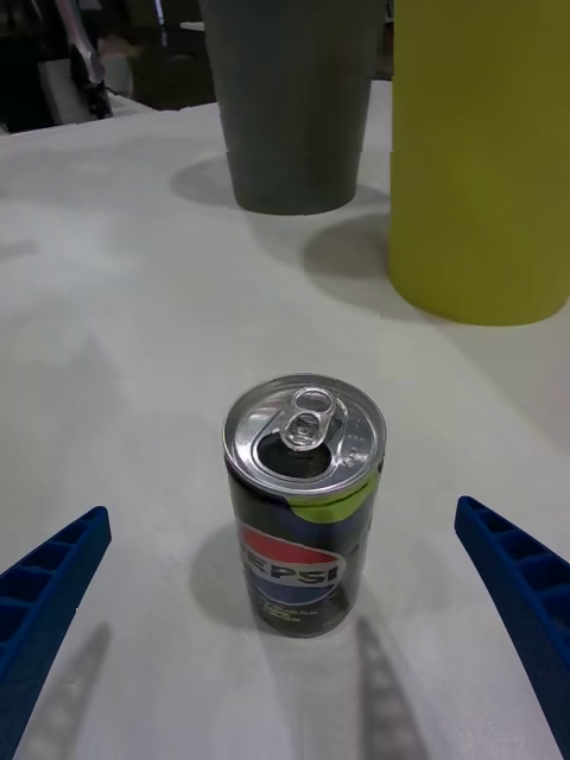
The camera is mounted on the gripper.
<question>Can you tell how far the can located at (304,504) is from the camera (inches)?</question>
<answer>Depth: 5.2 in.</answer>
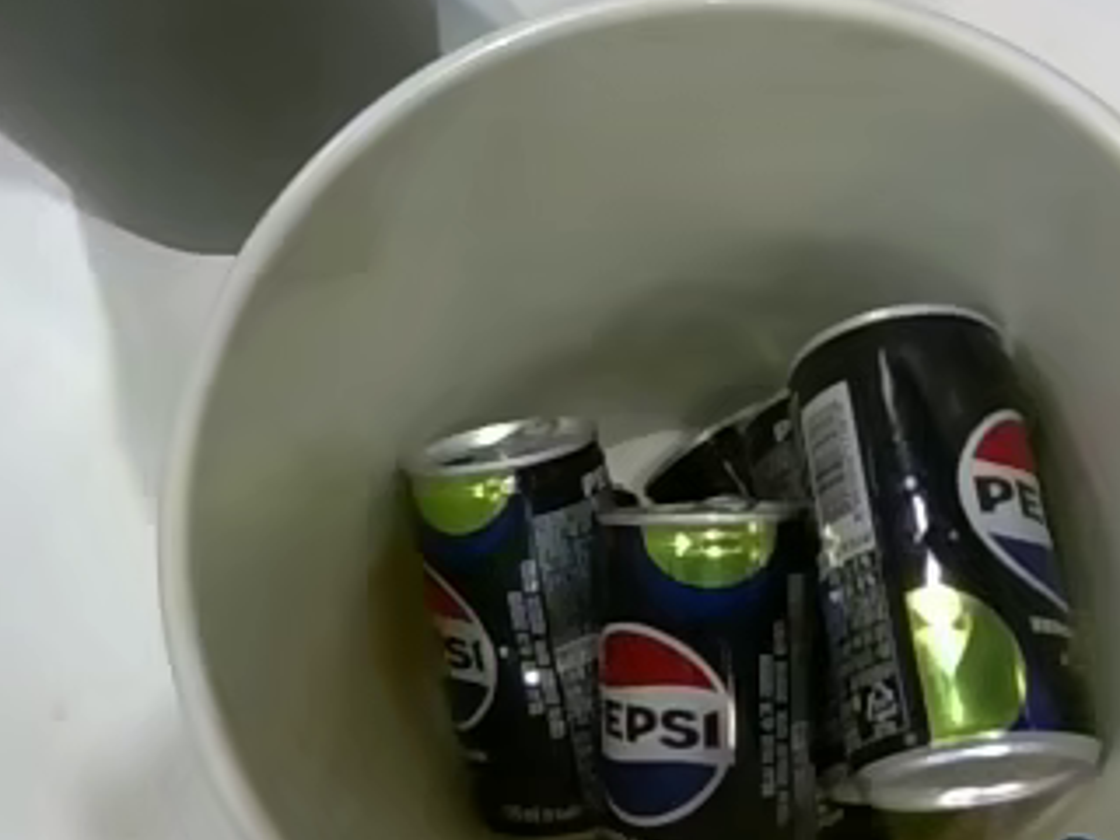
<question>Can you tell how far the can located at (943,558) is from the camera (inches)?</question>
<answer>Depth: 11.4 in.</answer>
